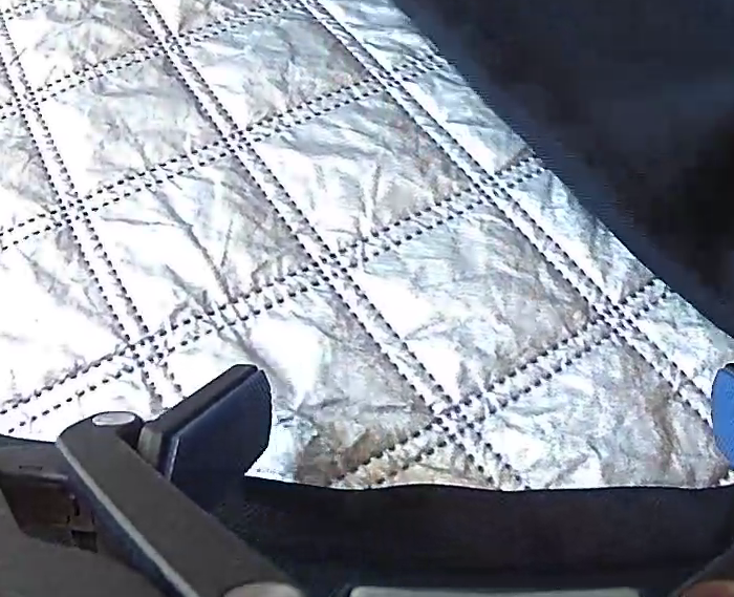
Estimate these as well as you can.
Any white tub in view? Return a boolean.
false
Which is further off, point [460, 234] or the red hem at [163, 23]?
I don't see the red hem anywhere in the frame.
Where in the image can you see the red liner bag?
This image doesn't seem to have a red liner bag in it.
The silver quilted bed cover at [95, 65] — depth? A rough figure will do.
~9 inches
